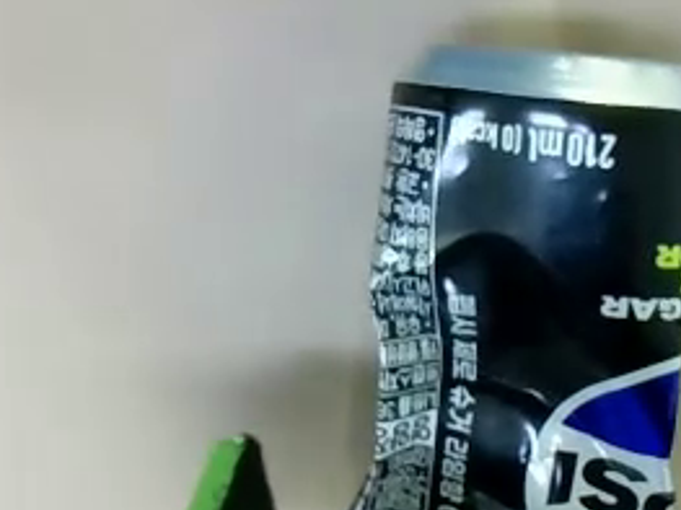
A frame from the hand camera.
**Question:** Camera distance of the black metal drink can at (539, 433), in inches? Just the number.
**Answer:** 5.1

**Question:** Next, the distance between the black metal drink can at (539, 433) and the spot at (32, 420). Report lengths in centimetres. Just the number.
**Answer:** 11.8

